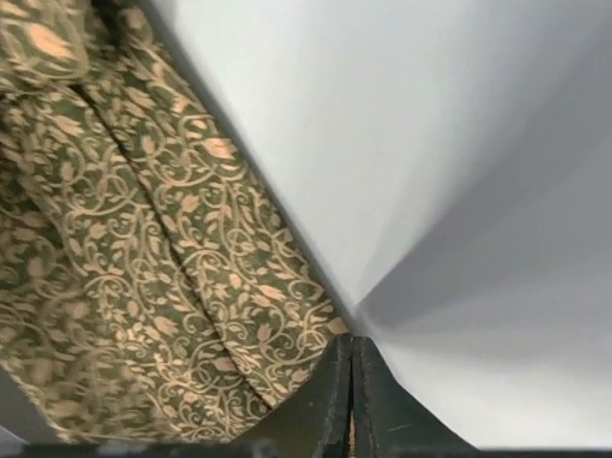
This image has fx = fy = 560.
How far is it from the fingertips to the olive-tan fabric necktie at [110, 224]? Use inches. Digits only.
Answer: 3
